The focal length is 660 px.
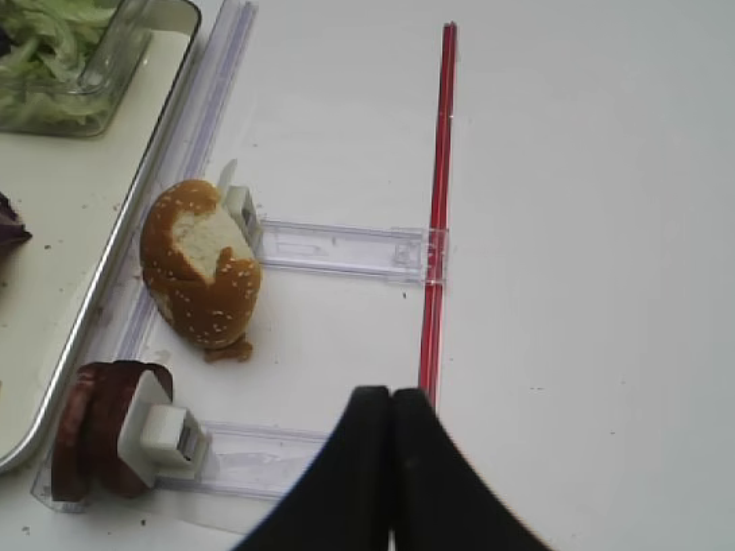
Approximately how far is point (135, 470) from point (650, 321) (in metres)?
0.28

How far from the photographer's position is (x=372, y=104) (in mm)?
478

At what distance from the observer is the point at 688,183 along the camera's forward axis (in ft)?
1.43

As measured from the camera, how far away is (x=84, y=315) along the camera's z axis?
0.36 metres

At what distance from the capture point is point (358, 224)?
1.369ft

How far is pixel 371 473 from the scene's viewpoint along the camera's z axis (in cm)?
8.8

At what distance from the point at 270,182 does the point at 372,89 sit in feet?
0.37

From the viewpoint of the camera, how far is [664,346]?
0.37m

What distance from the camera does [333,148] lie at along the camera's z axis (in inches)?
17.83

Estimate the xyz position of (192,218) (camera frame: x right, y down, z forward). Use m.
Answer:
(-0.088, -0.029, 0.335)

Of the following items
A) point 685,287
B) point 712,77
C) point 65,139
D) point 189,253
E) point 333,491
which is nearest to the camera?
point 333,491

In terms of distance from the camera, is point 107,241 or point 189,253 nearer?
point 189,253

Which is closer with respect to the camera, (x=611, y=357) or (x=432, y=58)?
(x=611, y=357)

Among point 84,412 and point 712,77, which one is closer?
point 84,412

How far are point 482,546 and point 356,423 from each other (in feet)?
0.11

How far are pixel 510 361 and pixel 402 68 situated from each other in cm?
25.2

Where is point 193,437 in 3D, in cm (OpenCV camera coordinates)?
(-8.1, 7.5, 31.5)

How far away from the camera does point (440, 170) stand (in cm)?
44.2

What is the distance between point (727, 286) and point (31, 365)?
39.8 centimetres

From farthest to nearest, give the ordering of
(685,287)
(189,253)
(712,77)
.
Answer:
(712,77), (685,287), (189,253)

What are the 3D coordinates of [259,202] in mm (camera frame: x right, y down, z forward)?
(-69, -47, 426)

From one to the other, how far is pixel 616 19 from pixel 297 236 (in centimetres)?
33.6

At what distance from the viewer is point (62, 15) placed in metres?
0.47
